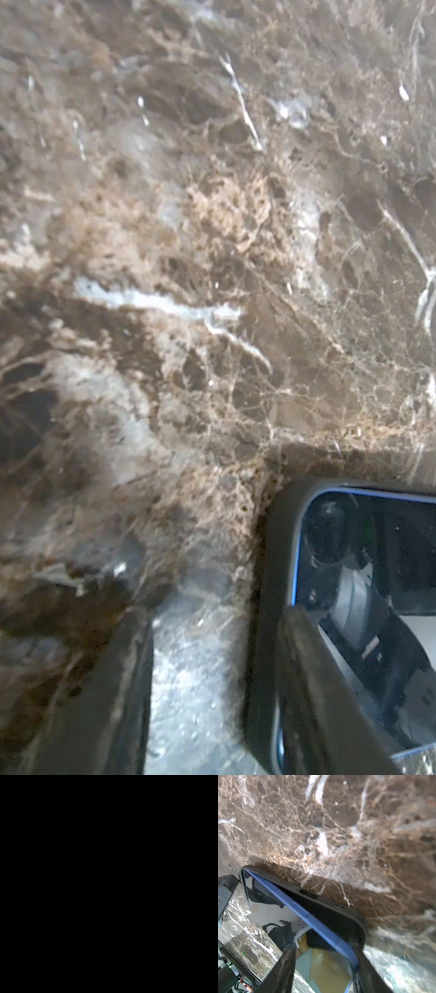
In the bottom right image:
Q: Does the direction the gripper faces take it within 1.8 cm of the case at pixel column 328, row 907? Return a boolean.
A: False
